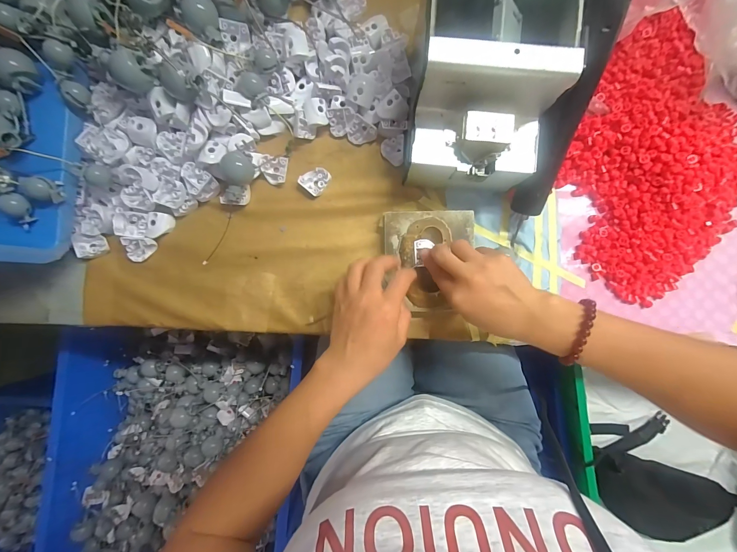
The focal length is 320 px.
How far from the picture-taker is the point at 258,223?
0.391m

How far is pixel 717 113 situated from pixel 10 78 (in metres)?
0.806

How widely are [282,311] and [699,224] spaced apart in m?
0.505

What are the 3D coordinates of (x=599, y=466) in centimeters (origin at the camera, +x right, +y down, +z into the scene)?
(46.9, 38.8, 64.8)

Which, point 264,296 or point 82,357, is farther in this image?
point 82,357

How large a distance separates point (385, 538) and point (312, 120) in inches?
15.67

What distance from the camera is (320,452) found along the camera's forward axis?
17.67 inches

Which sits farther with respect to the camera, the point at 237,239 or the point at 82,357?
the point at 82,357

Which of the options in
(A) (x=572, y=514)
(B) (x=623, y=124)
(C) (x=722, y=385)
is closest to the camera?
(A) (x=572, y=514)

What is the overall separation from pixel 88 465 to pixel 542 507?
794 millimetres

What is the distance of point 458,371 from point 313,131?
0.366 m

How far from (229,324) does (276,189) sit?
17.6 cm

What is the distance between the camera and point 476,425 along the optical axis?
396 mm

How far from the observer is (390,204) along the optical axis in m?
0.392

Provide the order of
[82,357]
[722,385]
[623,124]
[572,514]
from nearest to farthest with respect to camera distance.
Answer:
[572,514]
[722,385]
[623,124]
[82,357]

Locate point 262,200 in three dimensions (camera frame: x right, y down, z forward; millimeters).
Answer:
(-131, -94, 395)

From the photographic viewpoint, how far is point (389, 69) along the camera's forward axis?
36.0 cm

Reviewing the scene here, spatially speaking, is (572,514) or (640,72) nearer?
(572,514)

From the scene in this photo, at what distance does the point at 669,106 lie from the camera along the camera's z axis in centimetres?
36.7

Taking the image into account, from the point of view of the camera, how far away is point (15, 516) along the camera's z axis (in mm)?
900

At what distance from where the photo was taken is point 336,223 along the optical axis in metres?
0.394

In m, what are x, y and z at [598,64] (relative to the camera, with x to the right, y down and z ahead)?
(0.206, -0.189, 0.286)

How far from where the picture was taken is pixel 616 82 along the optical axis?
37.0cm
